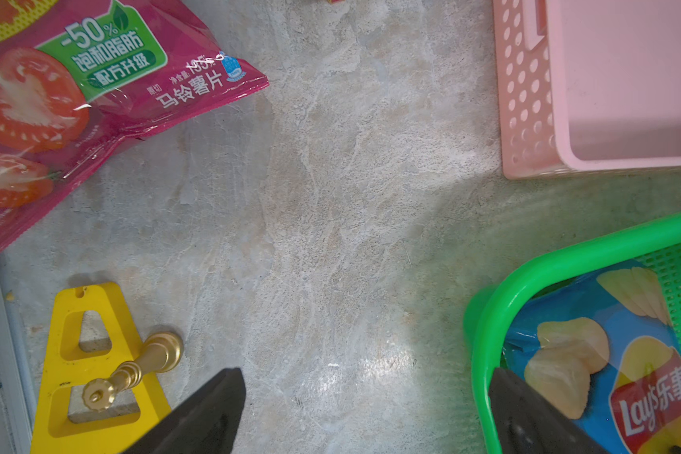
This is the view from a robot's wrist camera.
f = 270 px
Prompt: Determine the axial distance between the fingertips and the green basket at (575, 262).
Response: about 6.9 centimeters

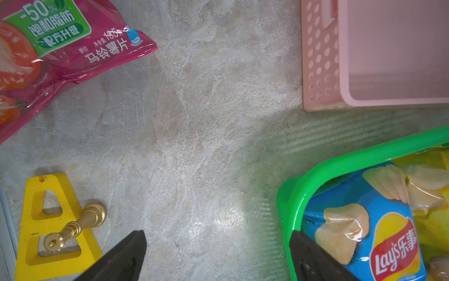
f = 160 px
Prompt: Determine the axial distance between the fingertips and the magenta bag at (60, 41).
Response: about 11.7 centimeters

